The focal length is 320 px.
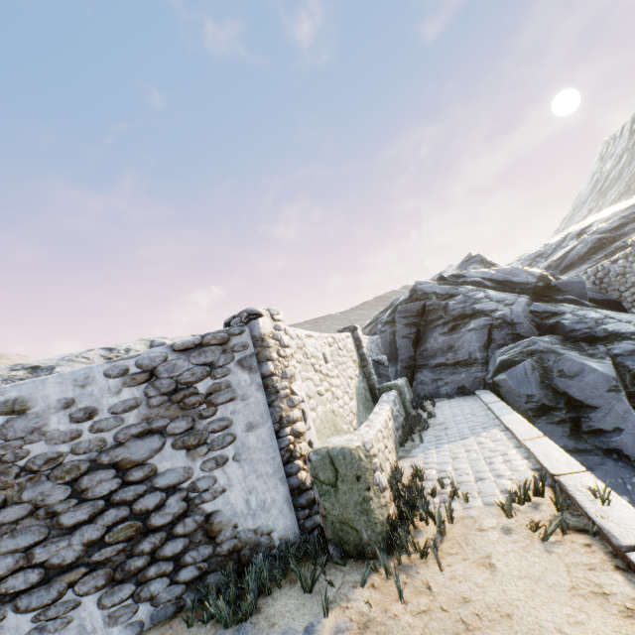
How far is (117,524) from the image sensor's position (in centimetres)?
354

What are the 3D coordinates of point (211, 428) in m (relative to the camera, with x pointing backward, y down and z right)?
(-4.00, 1.39, -1.33)

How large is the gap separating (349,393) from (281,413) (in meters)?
3.81

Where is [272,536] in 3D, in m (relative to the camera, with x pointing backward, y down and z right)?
(-3.89, 2.68, -0.55)

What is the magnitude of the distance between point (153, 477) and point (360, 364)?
22.8 ft

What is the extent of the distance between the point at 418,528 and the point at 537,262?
71.4 ft

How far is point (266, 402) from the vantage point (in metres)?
4.23

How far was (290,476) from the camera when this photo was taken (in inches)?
160

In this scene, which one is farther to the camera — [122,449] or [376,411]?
[376,411]

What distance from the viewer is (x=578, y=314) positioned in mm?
10062

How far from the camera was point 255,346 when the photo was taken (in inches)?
171

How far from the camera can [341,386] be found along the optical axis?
24.0ft

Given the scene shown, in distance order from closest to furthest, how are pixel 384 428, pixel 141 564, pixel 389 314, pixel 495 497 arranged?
pixel 141 564, pixel 495 497, pixel 384 428, pixel 389 314

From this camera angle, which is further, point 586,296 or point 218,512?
point 586,296

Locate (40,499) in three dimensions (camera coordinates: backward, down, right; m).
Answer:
(-3.42, 1.96, -2.99)

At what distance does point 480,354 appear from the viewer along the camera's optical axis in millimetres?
10375

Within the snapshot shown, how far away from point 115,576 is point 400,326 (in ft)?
39.0

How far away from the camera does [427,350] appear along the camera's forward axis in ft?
41.7

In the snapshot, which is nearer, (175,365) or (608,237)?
(175,365)

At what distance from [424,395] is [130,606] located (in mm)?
10446

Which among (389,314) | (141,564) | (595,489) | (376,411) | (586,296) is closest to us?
(595,489)

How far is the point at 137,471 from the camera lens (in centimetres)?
370

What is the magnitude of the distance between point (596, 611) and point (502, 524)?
4.05 feet
